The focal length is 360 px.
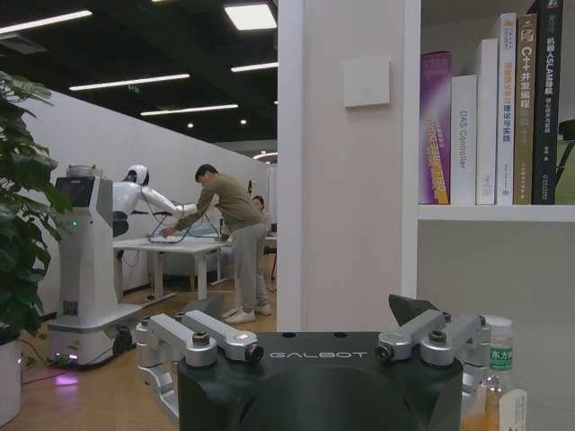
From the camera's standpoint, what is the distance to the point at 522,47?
1.405 feet

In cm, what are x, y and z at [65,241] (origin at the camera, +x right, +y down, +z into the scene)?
(-145.5, 15.0, 230.9)

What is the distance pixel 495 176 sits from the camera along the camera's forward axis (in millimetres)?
442

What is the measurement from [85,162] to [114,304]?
1902 millimetres

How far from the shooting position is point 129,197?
2675 mm

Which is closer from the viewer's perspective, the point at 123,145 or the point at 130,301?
the point at 130,301

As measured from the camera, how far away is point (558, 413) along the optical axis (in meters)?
0.590

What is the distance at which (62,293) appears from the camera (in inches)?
91.07

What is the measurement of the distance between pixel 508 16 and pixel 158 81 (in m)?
7.434

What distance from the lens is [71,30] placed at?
5.589m

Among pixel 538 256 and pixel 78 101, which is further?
pixel 78 101

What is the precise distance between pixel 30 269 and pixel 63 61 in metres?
5.862

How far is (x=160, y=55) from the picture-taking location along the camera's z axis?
6.315 meters

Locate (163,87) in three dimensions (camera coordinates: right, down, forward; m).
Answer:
(-2.445, -2.619, 6.972)

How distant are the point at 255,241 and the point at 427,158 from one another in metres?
2.787

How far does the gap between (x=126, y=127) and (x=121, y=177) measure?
628 mm

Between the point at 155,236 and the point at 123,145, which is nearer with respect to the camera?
the point at 155,236

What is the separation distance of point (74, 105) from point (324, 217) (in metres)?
3.861

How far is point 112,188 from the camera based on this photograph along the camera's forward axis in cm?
244.5

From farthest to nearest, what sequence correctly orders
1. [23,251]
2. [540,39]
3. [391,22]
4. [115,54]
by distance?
1. [115,54]
2. [23,251]
3. [391,22]
4. [540,39]

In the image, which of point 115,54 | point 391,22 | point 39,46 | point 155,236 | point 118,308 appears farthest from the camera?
point 115,54

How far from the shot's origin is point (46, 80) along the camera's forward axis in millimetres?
6471

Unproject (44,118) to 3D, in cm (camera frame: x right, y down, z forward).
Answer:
(-230.4, -96.6, 334.7)
